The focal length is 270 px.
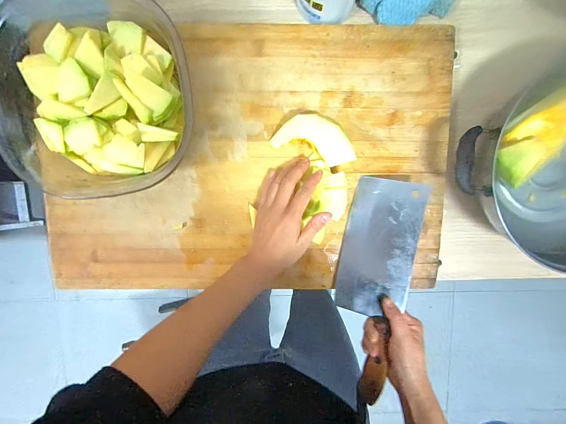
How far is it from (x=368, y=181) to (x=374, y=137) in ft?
0.204

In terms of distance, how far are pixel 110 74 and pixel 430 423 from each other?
541mm

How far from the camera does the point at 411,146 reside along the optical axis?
373mm

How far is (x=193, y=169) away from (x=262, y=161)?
98 millimetres

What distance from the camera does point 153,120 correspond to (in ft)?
1.048

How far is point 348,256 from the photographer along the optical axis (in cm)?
38.5

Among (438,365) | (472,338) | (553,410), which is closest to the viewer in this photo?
(438,365)

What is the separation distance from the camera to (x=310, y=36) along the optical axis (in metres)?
0.360

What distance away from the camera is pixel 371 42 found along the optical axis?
1.180 feet

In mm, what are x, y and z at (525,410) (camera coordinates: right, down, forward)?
(1362, 1116, 1503)

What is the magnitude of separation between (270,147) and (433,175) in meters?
0.232

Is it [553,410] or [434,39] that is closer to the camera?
[434,39]

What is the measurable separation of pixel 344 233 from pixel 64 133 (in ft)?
1.233

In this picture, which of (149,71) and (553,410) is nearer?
(149,71)

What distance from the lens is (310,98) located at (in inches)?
14.49

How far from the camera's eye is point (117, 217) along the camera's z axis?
0.385 meters

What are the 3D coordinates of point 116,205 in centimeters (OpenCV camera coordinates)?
(-23.7, -0.9, 38.1)

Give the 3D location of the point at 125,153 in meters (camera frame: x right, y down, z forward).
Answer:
(-0.188, -0.070, 0.318)

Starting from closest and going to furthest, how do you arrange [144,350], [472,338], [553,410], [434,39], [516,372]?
[144,350], [434,39], [553,410], [516,372], [472,338]

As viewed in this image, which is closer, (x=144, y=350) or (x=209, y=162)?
(x=144, y=350)

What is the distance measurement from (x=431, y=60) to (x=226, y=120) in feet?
0.951

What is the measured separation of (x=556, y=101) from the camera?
1.134 ft

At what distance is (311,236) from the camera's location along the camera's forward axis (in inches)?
12.92
